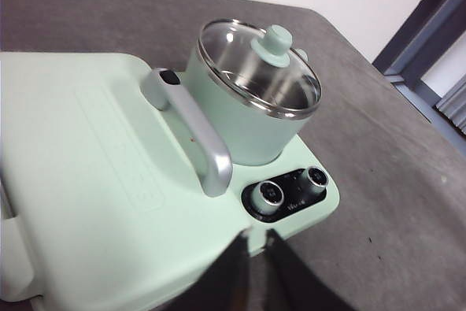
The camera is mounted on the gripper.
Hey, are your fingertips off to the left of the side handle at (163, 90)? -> No.
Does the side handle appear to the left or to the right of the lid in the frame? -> left
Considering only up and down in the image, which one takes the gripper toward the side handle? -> up
